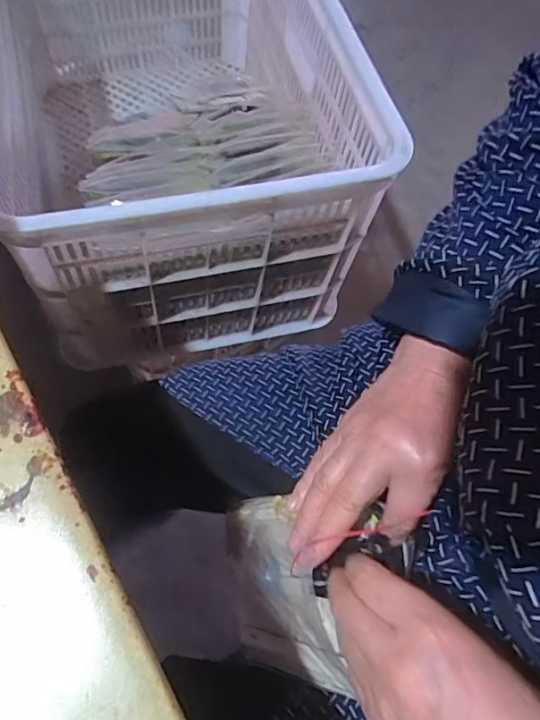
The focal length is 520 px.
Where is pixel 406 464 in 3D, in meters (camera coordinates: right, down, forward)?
(0.076, 0.060, 0.309)

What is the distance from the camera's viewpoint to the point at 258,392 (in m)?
0.482

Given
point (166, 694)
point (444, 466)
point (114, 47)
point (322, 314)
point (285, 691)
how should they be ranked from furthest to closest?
point (114, 47)
point (322, 314)
point (285, 691)
point (444, 466)
point (166, 694)

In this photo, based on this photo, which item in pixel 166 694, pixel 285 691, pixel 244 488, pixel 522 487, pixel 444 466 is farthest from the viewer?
pixel 244 488

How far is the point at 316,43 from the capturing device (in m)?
0.634

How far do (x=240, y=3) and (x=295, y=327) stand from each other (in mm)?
580

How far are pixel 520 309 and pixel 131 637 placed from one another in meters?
0.228

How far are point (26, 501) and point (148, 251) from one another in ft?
1.031

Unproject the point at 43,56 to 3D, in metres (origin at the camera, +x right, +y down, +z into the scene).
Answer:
(-0.390, -0.516, 0.854)

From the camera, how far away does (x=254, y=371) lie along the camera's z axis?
0.499 m

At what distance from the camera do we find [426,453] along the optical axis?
12.01 inches

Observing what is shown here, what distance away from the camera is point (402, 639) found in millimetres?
259

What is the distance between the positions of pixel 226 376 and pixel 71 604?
0.921ft

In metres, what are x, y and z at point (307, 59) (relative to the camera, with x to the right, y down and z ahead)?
(0.044, -0.387, 0.679)

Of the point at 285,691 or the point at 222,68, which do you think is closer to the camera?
the point at 285,691

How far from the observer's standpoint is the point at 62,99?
910mm

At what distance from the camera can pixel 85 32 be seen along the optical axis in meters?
0.862

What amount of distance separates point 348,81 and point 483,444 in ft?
1.616

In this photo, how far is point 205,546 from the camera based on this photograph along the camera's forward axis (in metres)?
0.900

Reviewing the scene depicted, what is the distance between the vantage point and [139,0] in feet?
2.776

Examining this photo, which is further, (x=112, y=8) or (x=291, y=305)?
(x=112, y=8)

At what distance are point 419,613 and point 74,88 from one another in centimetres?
100.3

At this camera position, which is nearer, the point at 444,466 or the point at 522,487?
the point at 522,487
